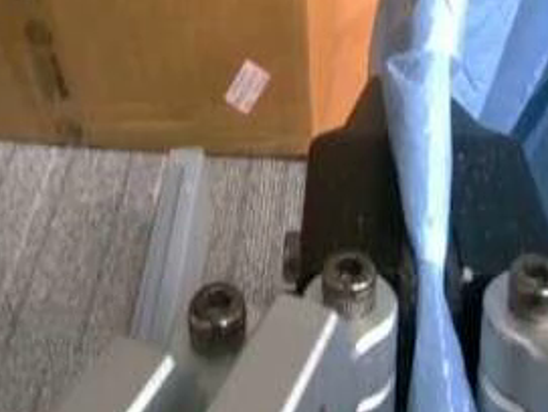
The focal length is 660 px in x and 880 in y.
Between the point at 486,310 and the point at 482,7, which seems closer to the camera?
the point at 486,310

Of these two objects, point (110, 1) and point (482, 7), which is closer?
point (482, 7)

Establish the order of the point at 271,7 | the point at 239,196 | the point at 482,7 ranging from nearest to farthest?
the point at 482,7 → the point at 271,7 → the point at 239,196

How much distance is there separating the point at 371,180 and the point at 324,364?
3.7cm

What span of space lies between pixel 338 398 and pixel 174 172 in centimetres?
47.2

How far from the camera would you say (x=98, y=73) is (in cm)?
64.9

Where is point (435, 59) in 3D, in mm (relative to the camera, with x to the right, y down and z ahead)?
(28, -19, 108)

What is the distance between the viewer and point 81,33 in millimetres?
621

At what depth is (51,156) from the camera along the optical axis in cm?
71.7

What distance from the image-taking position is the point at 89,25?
0.614 metres

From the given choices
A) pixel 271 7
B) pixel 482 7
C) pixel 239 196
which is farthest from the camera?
pixel 239 196

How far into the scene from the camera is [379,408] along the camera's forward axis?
0.098 metres

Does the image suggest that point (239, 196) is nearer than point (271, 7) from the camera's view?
No

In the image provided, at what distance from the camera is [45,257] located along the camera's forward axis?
65.2 cm

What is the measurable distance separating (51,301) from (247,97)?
226 millimetres

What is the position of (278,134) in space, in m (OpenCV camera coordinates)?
(0.006, -0.056, 0.672)

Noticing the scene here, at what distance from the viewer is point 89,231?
2.183 ft

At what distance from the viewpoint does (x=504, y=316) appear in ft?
0.299

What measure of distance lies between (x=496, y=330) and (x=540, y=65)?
11.5cm

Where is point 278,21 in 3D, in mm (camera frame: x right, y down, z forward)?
(5, -127, 589)

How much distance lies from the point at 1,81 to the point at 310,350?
0.661 m

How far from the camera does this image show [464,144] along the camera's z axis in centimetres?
11.7
